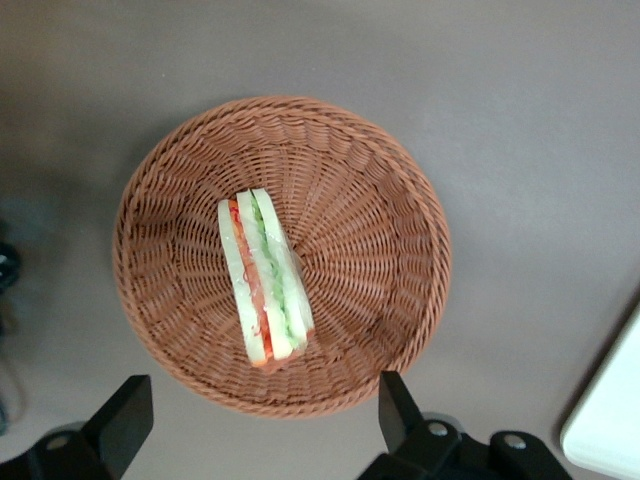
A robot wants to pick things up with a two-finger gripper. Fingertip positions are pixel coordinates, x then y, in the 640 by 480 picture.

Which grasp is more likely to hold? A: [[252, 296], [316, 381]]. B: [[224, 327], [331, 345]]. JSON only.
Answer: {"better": "B", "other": "slips"}

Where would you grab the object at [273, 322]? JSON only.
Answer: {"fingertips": [[225, 326], [325, 305]]}

